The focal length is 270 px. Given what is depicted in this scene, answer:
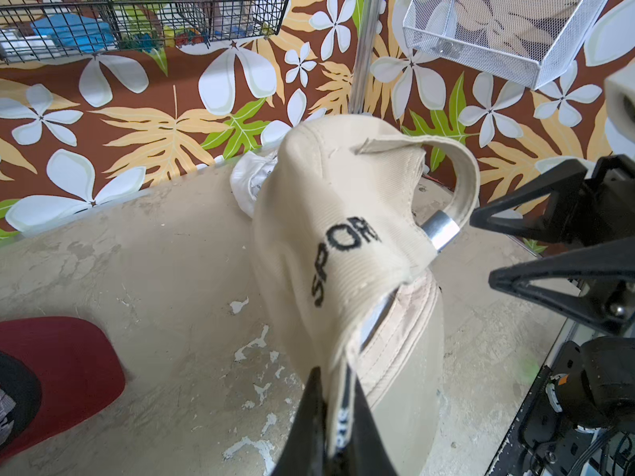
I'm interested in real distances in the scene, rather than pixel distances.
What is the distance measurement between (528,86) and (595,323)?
39.0 centimetres

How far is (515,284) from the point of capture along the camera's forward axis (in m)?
0.17

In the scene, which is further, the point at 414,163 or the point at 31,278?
the point at 31,278

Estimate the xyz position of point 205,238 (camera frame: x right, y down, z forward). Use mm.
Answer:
(-210, 1, 521)

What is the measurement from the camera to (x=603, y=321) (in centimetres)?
15.4

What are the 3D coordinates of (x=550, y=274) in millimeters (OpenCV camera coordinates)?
(139, 21, 150)

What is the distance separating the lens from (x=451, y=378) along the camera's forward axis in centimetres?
39.5

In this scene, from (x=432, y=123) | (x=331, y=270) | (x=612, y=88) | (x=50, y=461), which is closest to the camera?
(x=331, y=270)

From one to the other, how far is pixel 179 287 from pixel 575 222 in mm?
510

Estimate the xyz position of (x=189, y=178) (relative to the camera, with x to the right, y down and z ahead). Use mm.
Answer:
(-287, -127, 626)

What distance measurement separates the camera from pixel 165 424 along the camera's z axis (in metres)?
0.35

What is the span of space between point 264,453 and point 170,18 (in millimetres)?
624

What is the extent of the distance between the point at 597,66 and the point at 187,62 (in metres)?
0.71

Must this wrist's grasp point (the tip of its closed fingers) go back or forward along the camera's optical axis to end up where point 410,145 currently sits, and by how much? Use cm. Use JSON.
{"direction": "forward", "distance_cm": 6.9}

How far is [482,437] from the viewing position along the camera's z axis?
352 mm

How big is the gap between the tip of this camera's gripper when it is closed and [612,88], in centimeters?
19.1

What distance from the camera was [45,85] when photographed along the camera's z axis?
1.411ft

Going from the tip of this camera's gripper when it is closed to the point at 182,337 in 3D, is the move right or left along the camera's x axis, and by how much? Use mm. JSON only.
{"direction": "left", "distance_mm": 204}

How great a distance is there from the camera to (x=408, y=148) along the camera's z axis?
0.17 meters

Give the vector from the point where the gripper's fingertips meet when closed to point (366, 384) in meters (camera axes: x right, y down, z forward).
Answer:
(0.017, 0.017, 0.032)

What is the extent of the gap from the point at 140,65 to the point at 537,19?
0.70 m

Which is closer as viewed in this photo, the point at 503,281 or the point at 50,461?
the point at 503,281

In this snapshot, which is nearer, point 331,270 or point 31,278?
point 331,270

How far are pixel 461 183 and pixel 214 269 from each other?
1.389 feet

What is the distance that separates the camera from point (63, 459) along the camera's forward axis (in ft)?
1.07

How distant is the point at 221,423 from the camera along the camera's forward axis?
0.35m

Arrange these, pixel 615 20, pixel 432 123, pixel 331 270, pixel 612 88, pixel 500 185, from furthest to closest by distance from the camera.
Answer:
pixel 432 123 > pixel 500 185 > pixel 615 20 > pixel 612 88 > pixel 331 270
